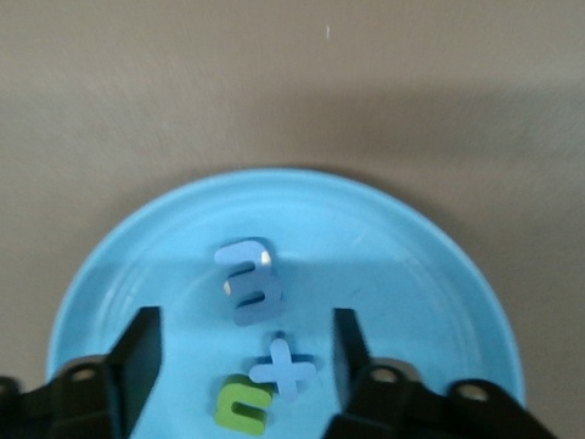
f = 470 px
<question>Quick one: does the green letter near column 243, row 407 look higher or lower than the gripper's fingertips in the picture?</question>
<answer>lower</answer>
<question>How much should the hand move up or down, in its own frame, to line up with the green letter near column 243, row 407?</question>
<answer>down by 53 millimetres</answer>
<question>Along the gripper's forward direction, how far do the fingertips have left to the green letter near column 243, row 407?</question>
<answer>about 50 millimetres</answer>
